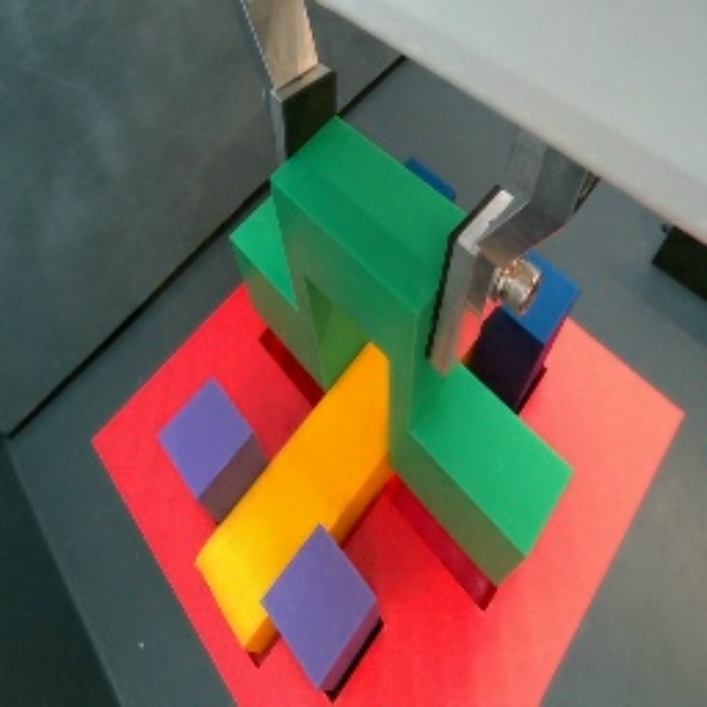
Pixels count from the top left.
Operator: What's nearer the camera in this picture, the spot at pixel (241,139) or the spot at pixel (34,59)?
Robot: the spot at pixel (34,59)
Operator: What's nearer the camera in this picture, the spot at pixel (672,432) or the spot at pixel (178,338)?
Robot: the spot at pixel (672,432)
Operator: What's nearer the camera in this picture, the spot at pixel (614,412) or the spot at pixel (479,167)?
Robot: the spot at pixel (614,412)
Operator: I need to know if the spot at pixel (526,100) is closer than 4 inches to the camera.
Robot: yes
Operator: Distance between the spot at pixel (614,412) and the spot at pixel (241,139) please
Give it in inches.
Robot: around 12 inches
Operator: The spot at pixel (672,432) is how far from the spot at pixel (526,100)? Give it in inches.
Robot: around 9 inches
